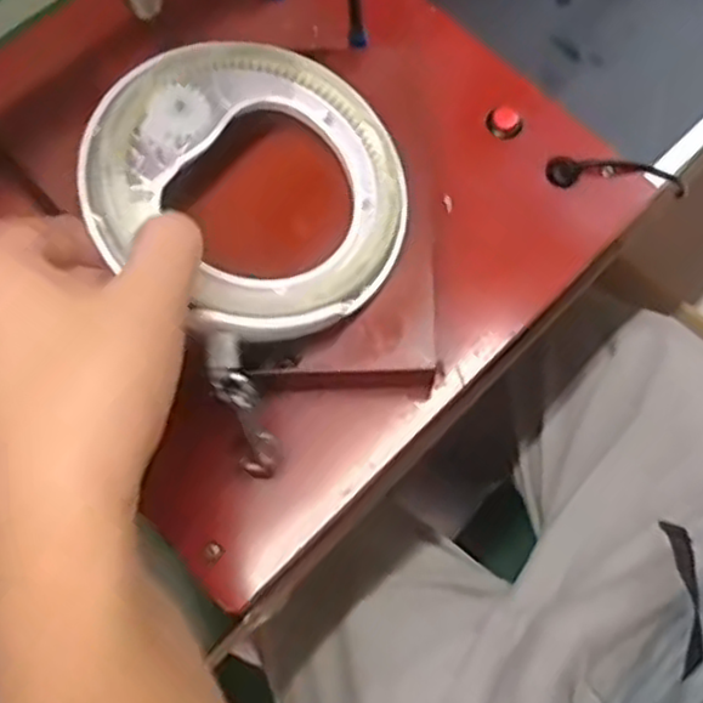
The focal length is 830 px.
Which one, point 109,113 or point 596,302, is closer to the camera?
point 109,113

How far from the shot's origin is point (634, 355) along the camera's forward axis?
0.62 m

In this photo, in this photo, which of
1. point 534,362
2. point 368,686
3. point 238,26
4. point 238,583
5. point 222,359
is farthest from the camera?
point 534,362

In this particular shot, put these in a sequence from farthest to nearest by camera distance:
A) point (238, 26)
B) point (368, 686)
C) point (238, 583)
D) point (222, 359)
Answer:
point (368, 686)
point (238, 26)
point (238, 583)
point (222, 359)

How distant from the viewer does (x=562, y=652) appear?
1.679 ft

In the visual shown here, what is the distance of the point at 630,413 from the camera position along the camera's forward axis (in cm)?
59.0

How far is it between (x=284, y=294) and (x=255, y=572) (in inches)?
4.76

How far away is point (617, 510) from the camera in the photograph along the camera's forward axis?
570 millimetres

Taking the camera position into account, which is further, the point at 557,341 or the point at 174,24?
the point at 557,341

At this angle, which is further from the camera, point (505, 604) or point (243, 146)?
point (505, 604)

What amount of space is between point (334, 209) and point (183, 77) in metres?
0.09

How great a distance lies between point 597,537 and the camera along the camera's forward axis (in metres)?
0.57

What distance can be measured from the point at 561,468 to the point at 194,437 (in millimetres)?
324

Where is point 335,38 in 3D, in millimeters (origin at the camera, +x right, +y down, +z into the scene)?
(-9, -167, 426)

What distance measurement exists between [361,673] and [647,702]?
0.17 meters

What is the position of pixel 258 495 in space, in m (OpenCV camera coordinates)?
(-0.041, 0.062, 0.374)

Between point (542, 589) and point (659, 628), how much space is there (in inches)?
3.29

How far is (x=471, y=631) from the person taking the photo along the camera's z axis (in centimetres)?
56.4

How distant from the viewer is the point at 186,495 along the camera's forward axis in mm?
365

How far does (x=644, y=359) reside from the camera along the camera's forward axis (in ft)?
2.03

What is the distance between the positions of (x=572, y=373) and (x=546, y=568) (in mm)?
165

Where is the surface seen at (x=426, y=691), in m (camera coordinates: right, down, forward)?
(0.047, 0.209, 0.536)

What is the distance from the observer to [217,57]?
1.148ft
